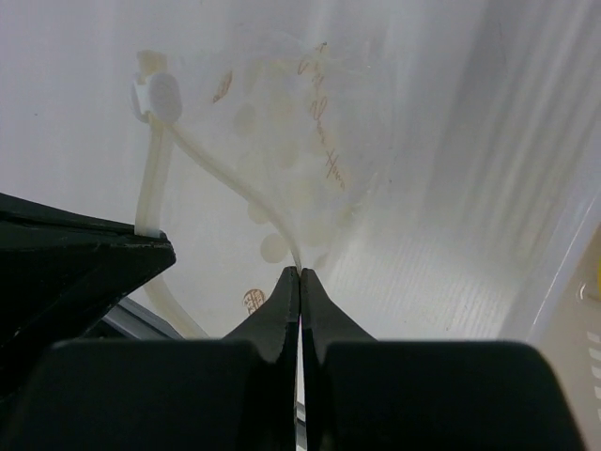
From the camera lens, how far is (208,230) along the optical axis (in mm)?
346

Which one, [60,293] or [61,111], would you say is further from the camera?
[61,111]

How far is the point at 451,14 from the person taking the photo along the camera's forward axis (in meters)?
0.221

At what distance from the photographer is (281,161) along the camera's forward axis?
0.958 ft

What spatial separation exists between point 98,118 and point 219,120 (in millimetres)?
165

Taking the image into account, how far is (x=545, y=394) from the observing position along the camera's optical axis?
0.103 ft

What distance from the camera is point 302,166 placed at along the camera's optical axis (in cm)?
28.4

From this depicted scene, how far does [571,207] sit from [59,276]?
25.8 cm

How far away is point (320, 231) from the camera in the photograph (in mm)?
287

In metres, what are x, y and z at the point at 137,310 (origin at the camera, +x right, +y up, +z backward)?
(-0.189, -0.092, -0.415)

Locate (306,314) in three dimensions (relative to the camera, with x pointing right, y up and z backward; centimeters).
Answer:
(0.1, -2.2, -9.7)

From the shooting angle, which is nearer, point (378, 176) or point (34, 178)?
point (378, 176)

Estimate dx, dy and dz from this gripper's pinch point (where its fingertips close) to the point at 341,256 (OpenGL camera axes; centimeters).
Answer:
(3.1, -0.1, -13.7)

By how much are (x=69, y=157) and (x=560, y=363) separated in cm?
50.4

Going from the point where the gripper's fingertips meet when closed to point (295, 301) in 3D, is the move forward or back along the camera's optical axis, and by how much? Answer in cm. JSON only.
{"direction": "back", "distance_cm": 4.2}

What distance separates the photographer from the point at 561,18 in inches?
7.78

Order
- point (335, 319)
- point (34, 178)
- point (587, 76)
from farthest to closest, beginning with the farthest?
point (34, 178), point (587, 76), point (335, 319)

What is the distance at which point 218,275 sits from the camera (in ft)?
1.151

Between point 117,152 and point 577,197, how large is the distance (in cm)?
39.7

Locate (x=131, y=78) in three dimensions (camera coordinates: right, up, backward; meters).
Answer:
(-0.167, 0.146, -0.353)

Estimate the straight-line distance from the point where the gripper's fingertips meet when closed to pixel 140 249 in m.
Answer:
0.068

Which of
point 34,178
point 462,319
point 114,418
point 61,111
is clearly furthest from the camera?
point 34,178

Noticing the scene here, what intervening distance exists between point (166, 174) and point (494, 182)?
0.283 metres

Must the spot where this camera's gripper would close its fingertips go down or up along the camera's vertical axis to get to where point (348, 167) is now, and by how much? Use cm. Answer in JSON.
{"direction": "up", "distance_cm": 6.4}

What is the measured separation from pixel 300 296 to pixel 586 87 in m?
0.202

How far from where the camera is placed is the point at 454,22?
0.725 feet

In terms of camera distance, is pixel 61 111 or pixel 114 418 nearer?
pixel 114 418
